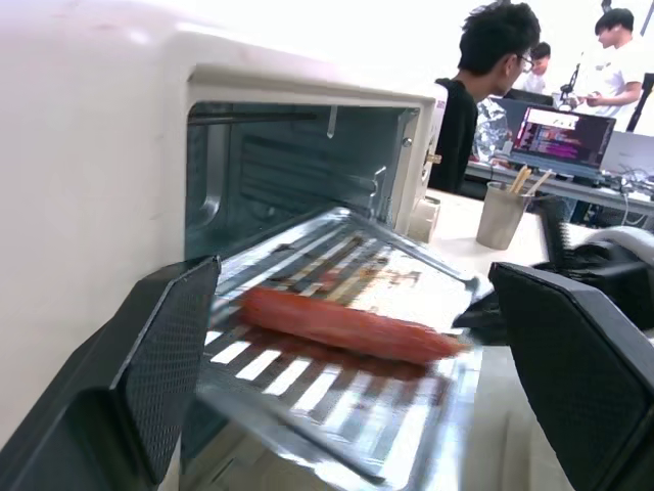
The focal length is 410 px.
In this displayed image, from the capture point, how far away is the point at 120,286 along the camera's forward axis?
10.4 cm

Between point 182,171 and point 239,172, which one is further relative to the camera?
point 239,172

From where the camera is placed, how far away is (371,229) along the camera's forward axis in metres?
0.342

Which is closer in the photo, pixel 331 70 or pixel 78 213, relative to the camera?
pixel 78 213

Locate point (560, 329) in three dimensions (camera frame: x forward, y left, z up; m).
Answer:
(0.074, -0.043, -0.015)

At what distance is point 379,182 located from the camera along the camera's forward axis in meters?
0.357

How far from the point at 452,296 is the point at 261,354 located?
0.468ft

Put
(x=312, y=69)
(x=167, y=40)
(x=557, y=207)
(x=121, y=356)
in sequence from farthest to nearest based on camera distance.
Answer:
(x=557, y=207), (x=312, y=69), (x=167, y=40), (x=121, y=356)

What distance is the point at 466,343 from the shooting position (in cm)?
22.7

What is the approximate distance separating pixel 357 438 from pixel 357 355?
5.0 cm

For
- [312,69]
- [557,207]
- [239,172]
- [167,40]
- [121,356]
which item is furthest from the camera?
[239,172]

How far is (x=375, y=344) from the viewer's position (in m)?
0.195

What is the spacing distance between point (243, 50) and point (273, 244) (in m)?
0.169

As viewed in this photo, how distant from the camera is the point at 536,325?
8.2cm

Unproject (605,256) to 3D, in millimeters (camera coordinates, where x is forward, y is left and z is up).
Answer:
(230, -161, -5)

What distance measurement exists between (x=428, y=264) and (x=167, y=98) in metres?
0.243

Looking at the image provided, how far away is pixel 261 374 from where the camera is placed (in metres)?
0.174

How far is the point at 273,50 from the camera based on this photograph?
132 mm

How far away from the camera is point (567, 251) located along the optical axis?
0.756 ft

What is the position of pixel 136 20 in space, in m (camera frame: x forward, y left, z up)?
(0.092, 0.044, 0.052)

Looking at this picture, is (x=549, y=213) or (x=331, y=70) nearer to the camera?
(x=331, y=70)

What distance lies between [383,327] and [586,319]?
0.432 ft

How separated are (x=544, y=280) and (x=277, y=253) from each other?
7.94 inches
